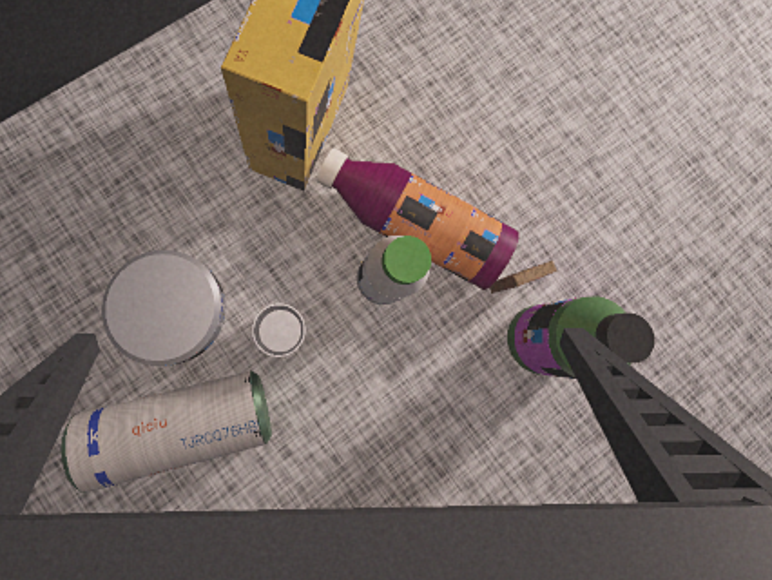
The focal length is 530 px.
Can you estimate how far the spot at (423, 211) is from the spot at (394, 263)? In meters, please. 0.075
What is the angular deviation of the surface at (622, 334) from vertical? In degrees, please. 90
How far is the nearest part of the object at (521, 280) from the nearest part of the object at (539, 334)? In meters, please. 0.021
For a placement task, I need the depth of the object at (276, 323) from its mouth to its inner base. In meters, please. 0.027
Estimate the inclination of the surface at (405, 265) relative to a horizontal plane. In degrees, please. 0
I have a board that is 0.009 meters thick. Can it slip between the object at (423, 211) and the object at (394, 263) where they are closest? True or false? false
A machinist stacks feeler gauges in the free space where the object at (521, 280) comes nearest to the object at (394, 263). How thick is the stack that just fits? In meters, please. 0.066
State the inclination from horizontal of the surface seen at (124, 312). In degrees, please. 0
